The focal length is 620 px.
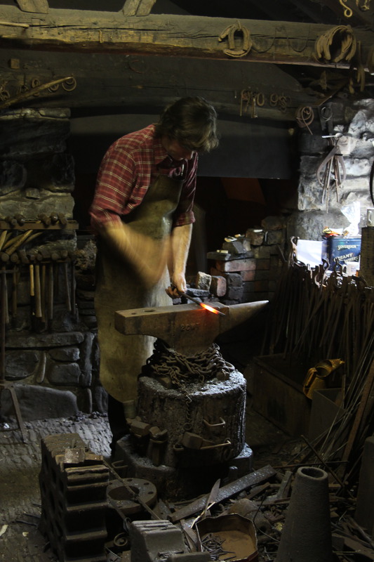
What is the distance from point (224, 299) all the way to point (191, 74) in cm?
184

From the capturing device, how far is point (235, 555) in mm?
2512

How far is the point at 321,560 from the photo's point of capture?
218 centimetres

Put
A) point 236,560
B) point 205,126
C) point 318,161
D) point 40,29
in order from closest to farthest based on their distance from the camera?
point 236,560, point 205,126, point 40,29, point 318,161

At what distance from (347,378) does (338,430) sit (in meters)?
0.71

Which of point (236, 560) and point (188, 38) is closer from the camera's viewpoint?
point (236, 560)

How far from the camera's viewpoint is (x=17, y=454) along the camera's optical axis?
3938 mm

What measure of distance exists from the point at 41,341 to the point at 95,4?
2551 mm

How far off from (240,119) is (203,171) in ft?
1.73

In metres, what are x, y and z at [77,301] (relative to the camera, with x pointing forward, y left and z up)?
(4.68, 0.82, -0.15)

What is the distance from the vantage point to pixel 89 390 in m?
4.71

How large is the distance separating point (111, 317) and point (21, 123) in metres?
1.55

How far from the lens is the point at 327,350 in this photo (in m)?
4.46

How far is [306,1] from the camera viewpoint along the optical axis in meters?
4.92

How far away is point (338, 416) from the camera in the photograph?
3500mm

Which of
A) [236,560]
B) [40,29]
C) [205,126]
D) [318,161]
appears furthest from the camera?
[318,161]

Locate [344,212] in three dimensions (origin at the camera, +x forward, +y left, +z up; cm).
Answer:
(544, -137, 60)

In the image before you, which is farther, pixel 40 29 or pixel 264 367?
pixel 264 367

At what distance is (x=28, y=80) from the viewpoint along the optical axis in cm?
419

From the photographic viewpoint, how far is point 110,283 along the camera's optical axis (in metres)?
3.58

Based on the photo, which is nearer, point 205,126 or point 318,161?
point 205,126

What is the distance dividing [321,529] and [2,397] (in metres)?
2.83

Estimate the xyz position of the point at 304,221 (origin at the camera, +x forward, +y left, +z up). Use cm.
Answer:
(531, -101, 51)
